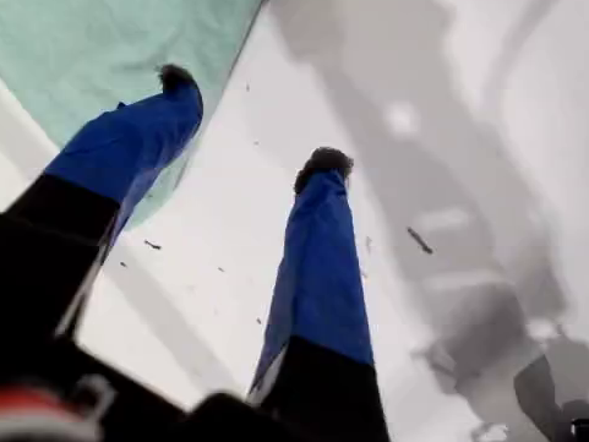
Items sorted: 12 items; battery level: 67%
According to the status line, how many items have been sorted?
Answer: 12 items
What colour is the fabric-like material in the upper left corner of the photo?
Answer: The material is pale green.
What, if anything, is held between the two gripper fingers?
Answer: Nothing
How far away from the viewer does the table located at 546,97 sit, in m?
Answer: approx. 0.214 meters
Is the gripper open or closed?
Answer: Open
